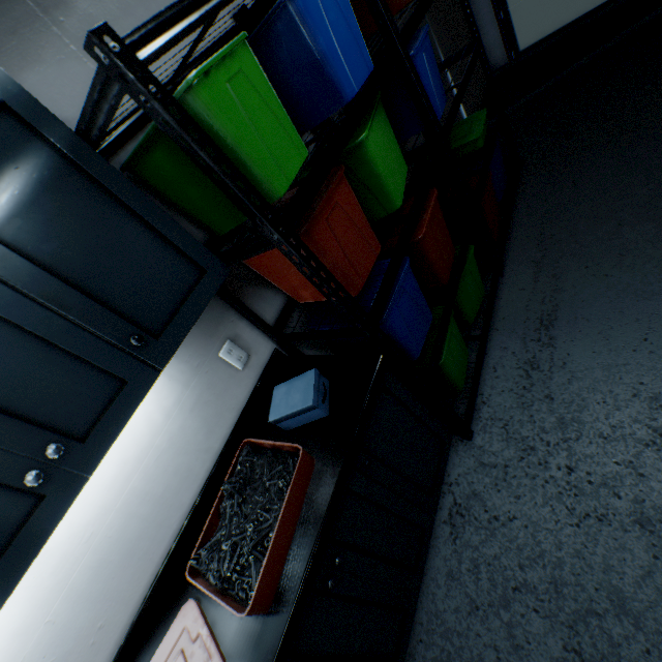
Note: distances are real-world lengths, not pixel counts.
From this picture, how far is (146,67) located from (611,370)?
6.68 feet

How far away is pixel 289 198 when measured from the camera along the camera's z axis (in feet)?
4.60

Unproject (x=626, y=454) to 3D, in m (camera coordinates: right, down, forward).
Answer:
(1.20, 0.50, 1.34)

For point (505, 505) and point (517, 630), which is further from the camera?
point (505, 505)

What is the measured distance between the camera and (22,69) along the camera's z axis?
101 cm

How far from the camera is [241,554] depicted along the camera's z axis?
1027 mm

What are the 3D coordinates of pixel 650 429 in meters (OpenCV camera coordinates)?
(1.29, 0.40, 1.34)

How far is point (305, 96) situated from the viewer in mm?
1310

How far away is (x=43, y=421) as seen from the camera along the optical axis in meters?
0.77

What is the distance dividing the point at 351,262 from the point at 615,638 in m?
1.55

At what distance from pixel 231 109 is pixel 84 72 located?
66 centimetres

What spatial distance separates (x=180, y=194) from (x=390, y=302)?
860mm

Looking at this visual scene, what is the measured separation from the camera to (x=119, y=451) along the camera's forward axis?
1.14 m

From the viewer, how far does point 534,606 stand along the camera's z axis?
1250mm

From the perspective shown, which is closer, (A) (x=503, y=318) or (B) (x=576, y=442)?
(B) (x=576, y=442)

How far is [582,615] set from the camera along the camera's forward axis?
1164 millimetres

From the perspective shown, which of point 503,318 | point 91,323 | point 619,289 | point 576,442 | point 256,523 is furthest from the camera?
point 503,318

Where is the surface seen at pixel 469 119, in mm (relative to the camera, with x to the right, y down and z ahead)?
(1019, -1561, 2443)

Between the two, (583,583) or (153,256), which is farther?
(583,583)

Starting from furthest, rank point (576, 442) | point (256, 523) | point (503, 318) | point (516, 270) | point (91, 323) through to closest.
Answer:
point (516, 270) → point (503, 318) → point (576, 442) → point (256, 523) → point (91, 323)

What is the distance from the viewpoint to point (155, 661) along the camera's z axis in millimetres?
1046

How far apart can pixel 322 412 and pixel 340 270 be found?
0.53 metres

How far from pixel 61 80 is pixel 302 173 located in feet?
2.85
